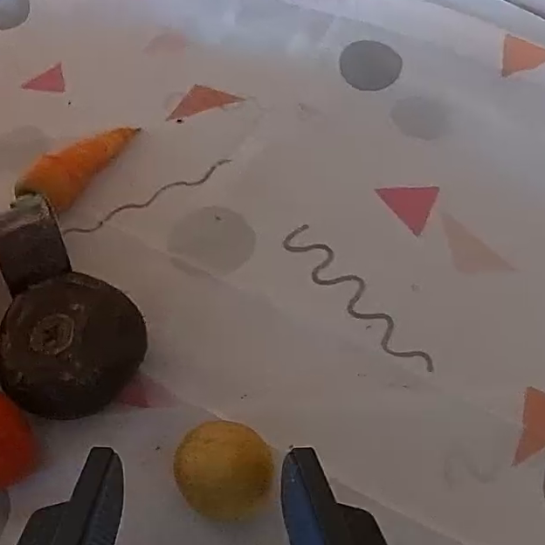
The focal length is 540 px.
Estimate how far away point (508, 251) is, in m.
0.177
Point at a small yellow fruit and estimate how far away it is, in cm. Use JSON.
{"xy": [224, 469], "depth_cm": 12.6}
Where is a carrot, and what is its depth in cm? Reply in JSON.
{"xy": [78, 159], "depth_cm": 20.1}
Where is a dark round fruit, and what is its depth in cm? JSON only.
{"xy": [73, 342], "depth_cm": 14.6}
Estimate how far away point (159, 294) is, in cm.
17.8
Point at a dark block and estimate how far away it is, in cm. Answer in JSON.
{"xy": [30, 246], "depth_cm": 15.9}
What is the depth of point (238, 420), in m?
0.153
